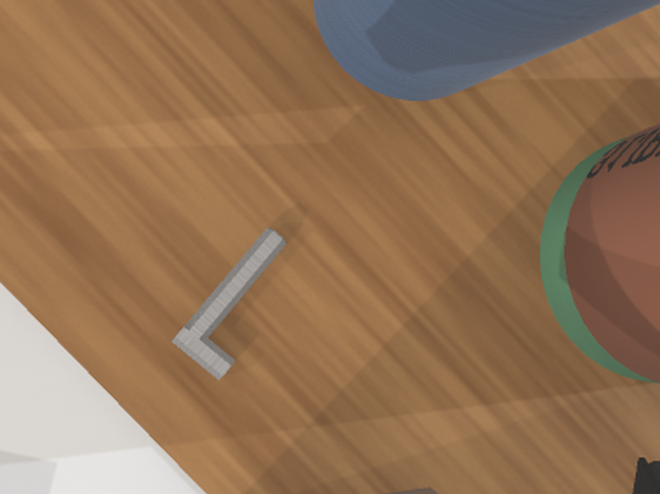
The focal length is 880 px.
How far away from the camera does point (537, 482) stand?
222 mm

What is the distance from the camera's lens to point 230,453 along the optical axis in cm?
21.0

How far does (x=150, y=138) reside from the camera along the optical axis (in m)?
0.212

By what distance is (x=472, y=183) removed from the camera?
224 mm

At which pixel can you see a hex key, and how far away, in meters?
(223, 303), 0.207 meters

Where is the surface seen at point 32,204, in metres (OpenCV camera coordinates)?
(-0.071, -0.010, 0.206)

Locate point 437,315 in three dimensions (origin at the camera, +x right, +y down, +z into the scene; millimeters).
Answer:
(27, 17, 221)

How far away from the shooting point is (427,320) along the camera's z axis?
0.220m

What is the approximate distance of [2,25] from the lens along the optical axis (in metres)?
0.208

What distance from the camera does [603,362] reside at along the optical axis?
8.74 inches

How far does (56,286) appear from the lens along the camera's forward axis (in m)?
0.206
